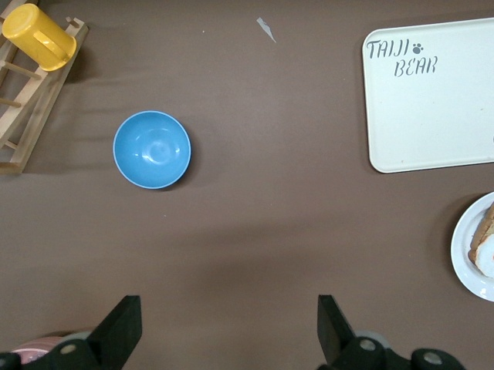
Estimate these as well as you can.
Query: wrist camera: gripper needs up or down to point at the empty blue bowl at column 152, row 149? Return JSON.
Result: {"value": "up"}
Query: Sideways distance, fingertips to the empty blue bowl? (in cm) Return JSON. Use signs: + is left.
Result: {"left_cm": 17.1}
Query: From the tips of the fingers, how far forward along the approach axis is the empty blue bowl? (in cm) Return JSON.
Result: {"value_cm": 40.1}
